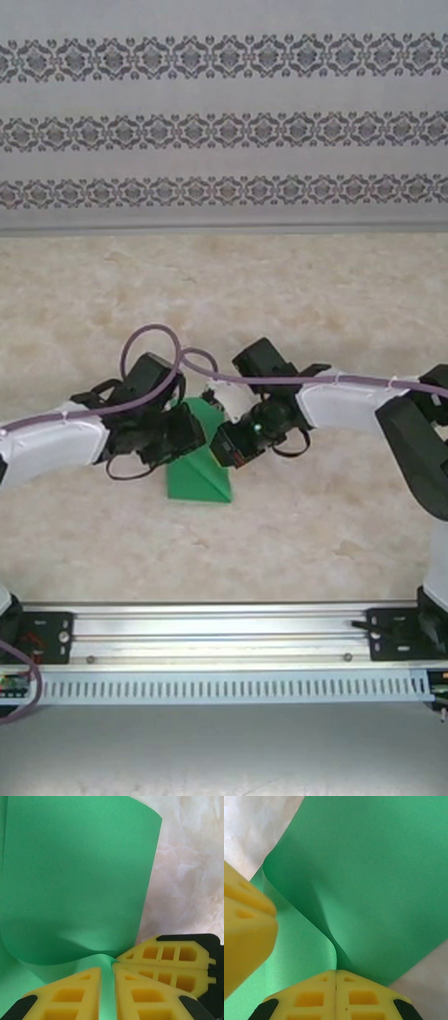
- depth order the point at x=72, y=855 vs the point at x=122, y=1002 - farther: The point at x=72, y=855
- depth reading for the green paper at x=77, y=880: 0.104m
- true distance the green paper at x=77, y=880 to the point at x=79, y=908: 0.017m
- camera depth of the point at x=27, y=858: 0.087m
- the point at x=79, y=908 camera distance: 0.109m
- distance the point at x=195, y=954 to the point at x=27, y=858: 0.101m
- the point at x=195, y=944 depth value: 0.105m
